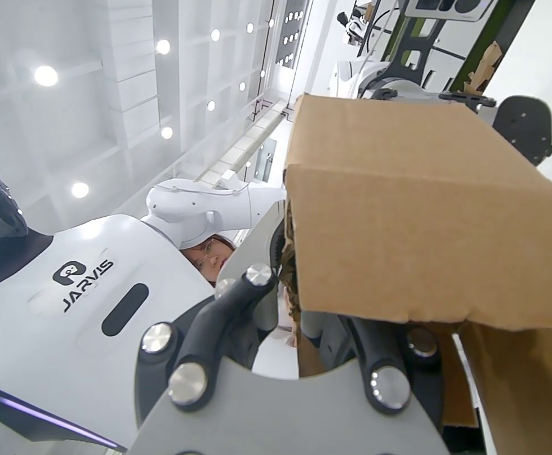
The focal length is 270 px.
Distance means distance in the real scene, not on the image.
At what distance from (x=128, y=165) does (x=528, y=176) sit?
5.099 metres

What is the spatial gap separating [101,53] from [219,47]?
218.3 centimetres

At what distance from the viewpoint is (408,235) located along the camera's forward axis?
0.065 meters

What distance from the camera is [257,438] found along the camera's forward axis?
0.180 feet

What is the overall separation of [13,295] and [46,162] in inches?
165.02

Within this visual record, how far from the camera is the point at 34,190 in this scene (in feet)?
11.388

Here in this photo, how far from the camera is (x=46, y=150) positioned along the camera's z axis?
3427 mm

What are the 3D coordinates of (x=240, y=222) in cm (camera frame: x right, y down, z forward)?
(-7.6, -1.0, 57.4)

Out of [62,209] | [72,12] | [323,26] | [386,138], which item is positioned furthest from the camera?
[323,26]

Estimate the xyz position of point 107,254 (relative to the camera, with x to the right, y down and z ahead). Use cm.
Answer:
(-22.0, 3.5, 37.0)

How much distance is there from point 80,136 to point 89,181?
2.099ft

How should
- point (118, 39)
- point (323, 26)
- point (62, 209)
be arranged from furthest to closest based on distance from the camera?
1. point (323, 26)
2. point (62, 209)
3. point (118, 39)

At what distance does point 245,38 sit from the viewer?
541.6 cm

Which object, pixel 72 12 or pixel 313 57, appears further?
pixel 313 57

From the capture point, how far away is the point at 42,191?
140.08 inches

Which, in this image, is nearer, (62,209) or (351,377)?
(351,377)

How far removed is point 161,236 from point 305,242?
1.423ft

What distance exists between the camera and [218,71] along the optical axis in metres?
5.160

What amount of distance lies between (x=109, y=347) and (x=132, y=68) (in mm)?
4665

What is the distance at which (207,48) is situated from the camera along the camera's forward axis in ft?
15.163

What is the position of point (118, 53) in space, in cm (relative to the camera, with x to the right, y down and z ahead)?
(-217.2, -235.0, 353.4)

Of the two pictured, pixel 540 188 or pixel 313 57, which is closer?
pixel 540 188

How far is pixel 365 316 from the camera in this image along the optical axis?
0.206 ft
